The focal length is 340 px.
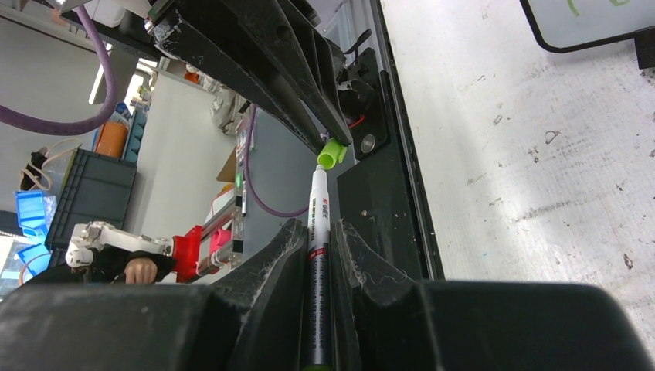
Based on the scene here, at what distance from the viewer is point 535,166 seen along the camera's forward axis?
0.32 metres

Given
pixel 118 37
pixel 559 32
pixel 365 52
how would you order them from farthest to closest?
pixel 365 52 > pixel 118 37 > pixel 559 32

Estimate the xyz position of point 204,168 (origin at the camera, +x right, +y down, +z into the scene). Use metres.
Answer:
(-0.947, -0.127, 2.626)

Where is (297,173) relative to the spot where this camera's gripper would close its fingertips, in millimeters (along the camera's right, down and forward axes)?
(-52, -41, 530)

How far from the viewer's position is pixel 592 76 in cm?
29.5

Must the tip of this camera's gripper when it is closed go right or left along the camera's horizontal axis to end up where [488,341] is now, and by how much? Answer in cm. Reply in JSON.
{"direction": "right", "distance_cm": 1.7}

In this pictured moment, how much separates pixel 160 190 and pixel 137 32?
2122mm

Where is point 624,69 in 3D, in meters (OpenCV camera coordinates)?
(0.250, -0.096, 0.277)

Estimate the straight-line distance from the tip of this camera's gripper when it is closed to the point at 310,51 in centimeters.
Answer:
12.2

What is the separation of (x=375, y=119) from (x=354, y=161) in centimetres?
7.6

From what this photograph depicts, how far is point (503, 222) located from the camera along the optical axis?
328mm

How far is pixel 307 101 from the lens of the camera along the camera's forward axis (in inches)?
8.04

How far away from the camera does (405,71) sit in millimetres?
501

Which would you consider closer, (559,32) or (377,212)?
(559,32)

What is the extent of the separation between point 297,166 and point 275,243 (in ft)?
1.92

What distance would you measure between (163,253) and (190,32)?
0.95 meters

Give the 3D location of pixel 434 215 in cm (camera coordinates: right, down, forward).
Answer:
(12.9, 3.6, 39.7)

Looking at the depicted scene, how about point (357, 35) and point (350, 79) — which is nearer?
point (350, 79)

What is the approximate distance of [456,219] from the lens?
37.1 centimetres

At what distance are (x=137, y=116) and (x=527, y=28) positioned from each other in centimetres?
275.1

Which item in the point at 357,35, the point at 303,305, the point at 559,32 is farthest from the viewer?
the point at 357,35

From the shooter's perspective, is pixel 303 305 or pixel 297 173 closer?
pixel 303 305

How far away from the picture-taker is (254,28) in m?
0.18

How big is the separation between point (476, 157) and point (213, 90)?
282.5cm

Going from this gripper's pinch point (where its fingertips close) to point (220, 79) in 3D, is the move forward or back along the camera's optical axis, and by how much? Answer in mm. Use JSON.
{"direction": "forward", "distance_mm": 45}

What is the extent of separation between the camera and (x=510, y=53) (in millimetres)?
367

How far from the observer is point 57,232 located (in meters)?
1.84
